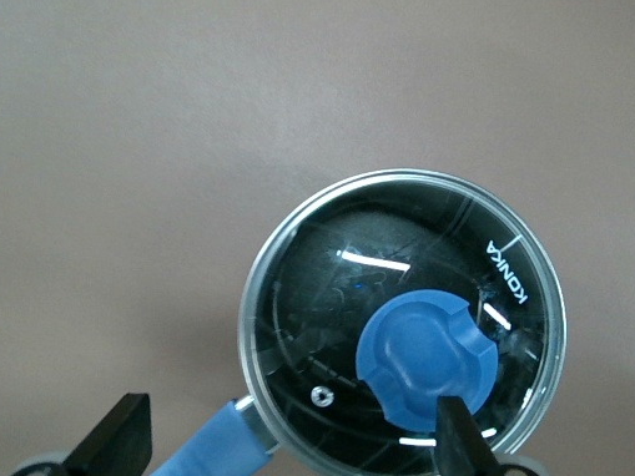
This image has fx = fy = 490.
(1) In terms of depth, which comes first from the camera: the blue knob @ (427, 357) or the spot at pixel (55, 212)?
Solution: The blue knob @ (427, 357) is closer to the camera.
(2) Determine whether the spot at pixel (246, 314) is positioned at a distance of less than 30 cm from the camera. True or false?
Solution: True
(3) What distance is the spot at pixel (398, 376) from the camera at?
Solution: Around 21.3 cm.
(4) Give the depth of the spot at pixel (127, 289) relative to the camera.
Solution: It's 33.4 cm away.
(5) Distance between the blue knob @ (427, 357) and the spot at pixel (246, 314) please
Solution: It's about 9.5 cm.
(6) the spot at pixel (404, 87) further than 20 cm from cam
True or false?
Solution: True
